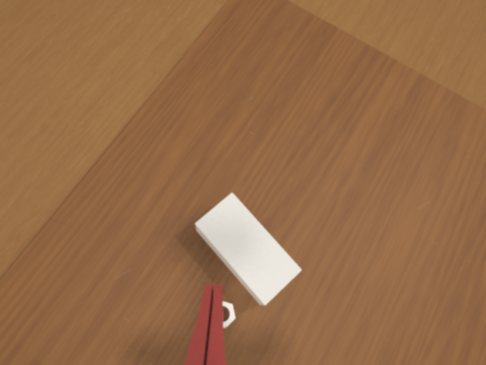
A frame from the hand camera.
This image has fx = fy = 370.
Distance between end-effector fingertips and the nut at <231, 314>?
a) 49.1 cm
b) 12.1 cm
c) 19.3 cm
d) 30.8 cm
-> c)
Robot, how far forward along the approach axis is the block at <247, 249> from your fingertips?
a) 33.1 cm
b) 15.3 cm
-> b)
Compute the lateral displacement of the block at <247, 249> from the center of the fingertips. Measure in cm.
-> Right: 1.4 cm.
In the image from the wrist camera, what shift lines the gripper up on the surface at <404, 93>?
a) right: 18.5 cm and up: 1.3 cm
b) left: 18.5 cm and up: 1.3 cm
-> a)
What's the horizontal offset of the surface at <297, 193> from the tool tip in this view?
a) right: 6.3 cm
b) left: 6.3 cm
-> a)
